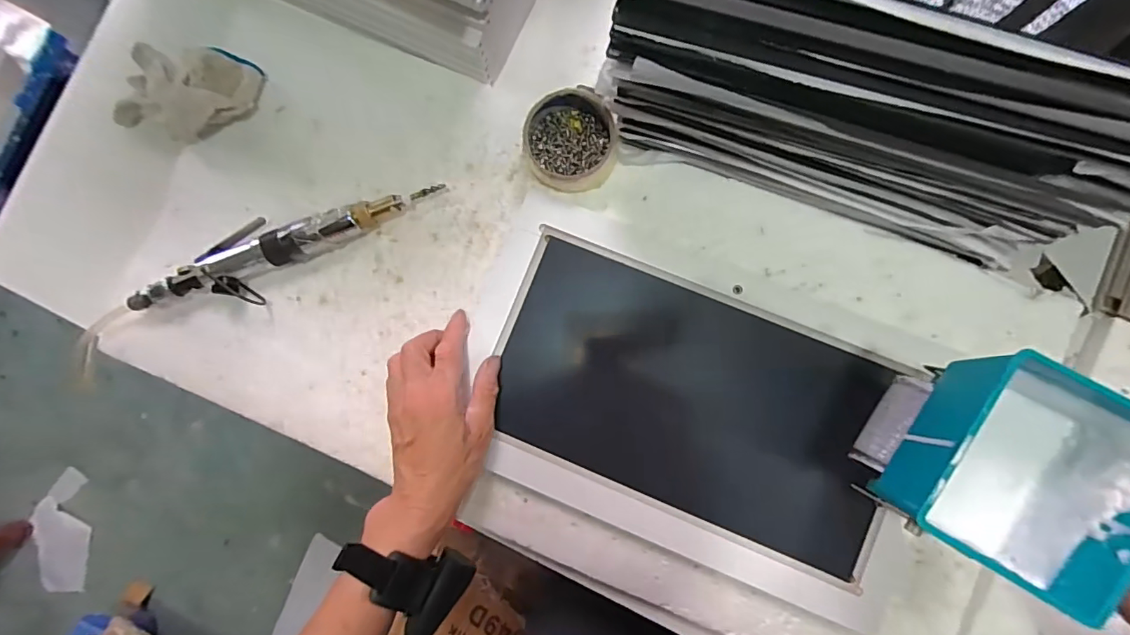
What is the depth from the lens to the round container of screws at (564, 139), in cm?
45.4
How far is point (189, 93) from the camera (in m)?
0.46
